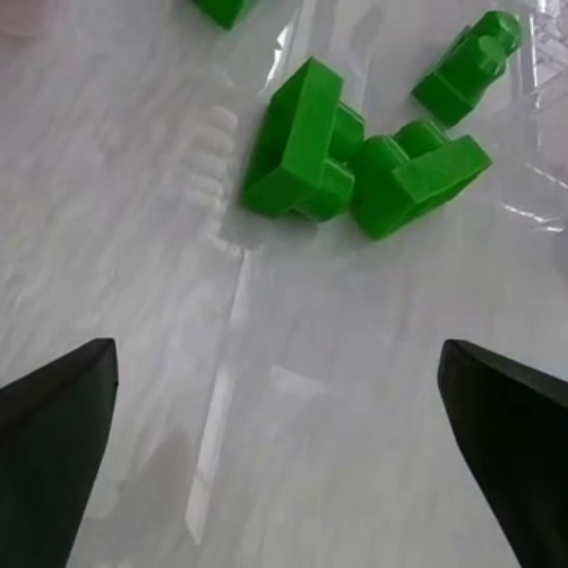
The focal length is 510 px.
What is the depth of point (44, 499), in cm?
7.5
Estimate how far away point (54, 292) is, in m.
0.17
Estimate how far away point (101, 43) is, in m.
0.22
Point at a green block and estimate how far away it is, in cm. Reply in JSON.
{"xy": [300, 180], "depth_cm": 19.4}
